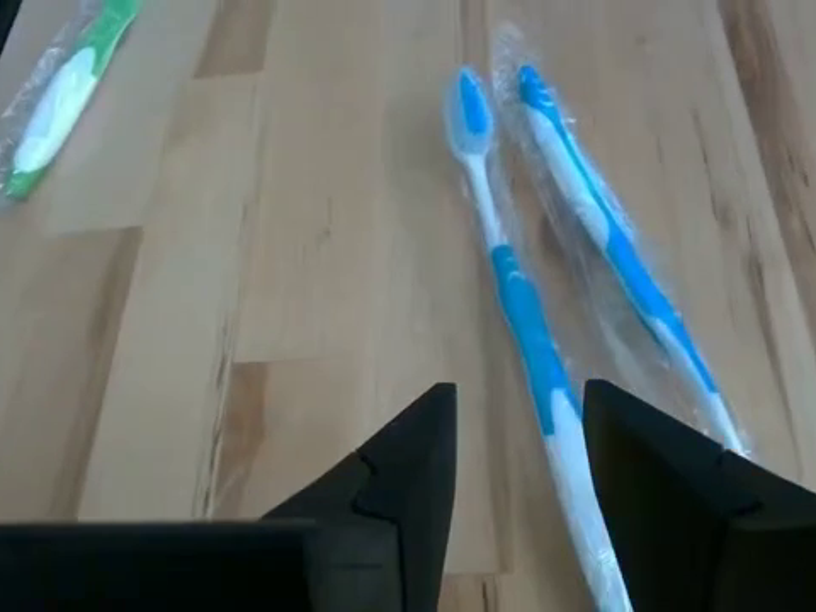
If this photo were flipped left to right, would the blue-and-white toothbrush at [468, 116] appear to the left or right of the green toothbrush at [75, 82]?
left
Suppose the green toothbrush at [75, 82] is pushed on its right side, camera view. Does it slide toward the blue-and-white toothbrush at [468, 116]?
no
